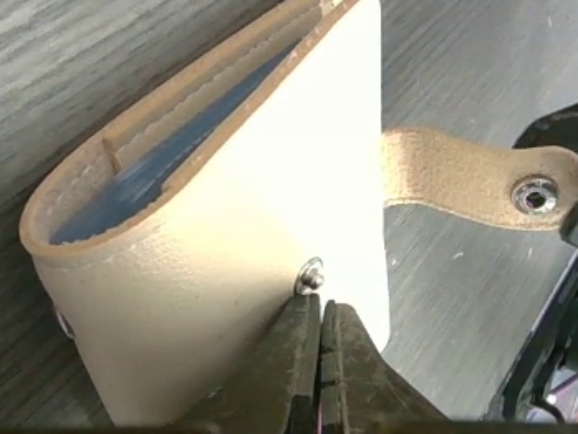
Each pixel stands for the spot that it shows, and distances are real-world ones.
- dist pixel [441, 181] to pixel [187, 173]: 7 cm.
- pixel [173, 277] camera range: 10 cm.
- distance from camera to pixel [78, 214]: 10 cm.
